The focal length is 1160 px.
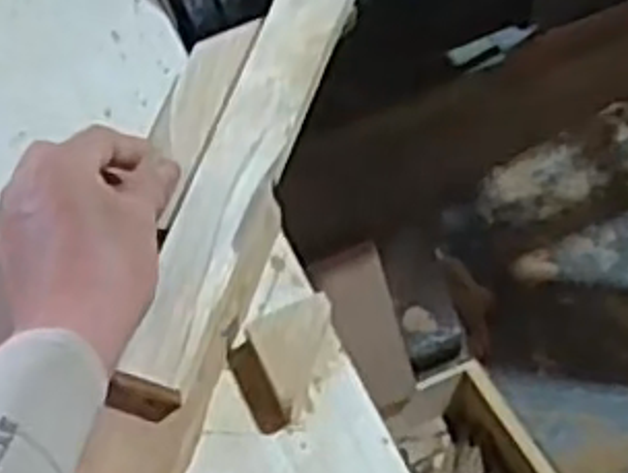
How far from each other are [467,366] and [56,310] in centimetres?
104.1

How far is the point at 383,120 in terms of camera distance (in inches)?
44.05

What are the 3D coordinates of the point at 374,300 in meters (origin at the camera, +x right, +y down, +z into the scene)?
(0.072, 0.077, 1.387)

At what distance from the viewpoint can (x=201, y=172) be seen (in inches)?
24.39

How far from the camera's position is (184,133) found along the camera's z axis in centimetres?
65.1

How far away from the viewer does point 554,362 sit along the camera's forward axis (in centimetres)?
169.8

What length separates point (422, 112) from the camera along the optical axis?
114.2 centimetres

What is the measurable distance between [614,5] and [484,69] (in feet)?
0.570

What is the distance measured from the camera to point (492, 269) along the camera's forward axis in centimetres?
175.4

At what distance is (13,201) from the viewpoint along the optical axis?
1.873ft

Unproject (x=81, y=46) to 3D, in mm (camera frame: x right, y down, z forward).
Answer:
(-143, -116, 705)

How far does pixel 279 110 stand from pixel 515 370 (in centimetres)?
112.6

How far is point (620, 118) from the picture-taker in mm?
1910

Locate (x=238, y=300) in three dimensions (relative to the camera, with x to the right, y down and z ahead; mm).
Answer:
(-40, 34, 606)

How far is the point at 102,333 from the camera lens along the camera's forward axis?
50.9 cm
